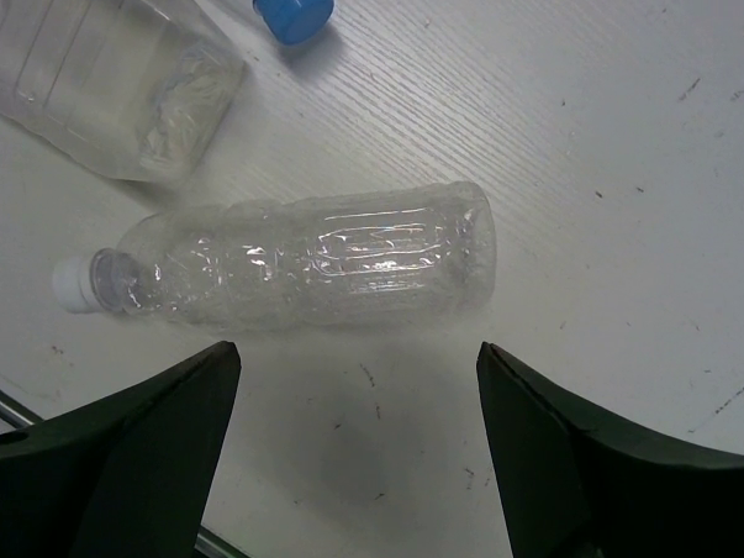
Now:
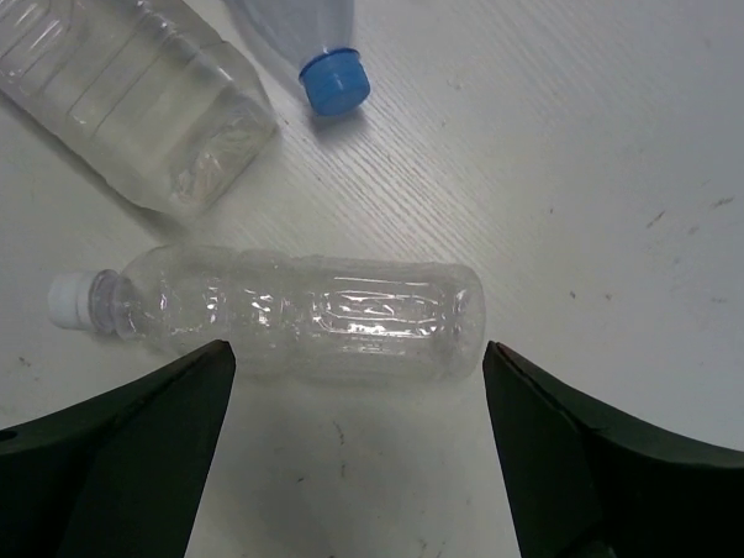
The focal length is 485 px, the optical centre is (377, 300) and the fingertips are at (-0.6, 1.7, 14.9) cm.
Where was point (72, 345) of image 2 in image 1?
[94, 326]
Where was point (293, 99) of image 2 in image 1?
[256, 30]
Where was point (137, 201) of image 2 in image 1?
[112, 174]
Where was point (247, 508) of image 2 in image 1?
[291, 459]
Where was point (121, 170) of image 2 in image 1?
[84, 144]
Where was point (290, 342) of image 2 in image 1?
[293, 293]
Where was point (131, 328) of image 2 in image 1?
[135, 304]
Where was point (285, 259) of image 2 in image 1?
[276, 207]
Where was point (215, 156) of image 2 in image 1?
[185, 110]
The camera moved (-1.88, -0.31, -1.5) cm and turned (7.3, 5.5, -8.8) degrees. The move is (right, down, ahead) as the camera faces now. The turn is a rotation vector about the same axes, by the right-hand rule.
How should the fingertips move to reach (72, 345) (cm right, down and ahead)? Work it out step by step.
Same point in image 1: (94, 326)
Lens distortion: small
Without the rotation = (94, 326) rotated by (-7.3, -5.5, 8.8) degrees = (19, 341)
Shift in x = 19 - 72 = -53 px
Pixels from centre = 19 - 377 = -358 px
Depth = (focal length × move right - pixels from centre × move ahead) / shift = (485 × (-1.88) - (-358) × (-1.5)) / (-53) = (-911.8 - 537) / (-53) = -1448.8 / (-53) = 27.3 cm
Right of the camera ≈ -17.4 cm
Down from the camera ≈ 2.6 cm
From the fingertips = (right, down, depth) - fingertips = (-17.4, 2.6, 27.3) - (-0.6, 1.7, 14.9) = (-16.8, 0.9, 12.4) cm
Between the fingers? no
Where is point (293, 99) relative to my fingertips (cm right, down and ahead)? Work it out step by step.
Same point in image 1: (256, 30)
Lens distortion: small
Without the rotation = (256, 30) rotated by (-7.3, -5.5, 8.8) degrees = (252, 83)
Shift in x = 252 - 293 = -41 px
Pixels from centre = 252 - 377 = -125 px
Depth = (focal length × move right - pixels from centre × move ahead) / shift = (485 × (-1.88) - (-125) × (-1.5)) / (-41) = (-911.8 - 187.5) / (-41) = -1099.3 / (-41) = 26.8 cm
Right of the camera = (x - centre x) × depth / focal length = (293 - 377) × 26.8 / 485 = -4.6 cm
Down from the camera = (y - centre y) × depth / focal length = (99 - 300) × 26.8 / 485 = -11.1 cm
From the fingertips = (right, down, depth) - fingertips = (-4.6, -11.1, 26.8) - (-0.6, 1.7, 14.9) = (-4.0, -12.8, 11.9) cm
Between the fingers? no
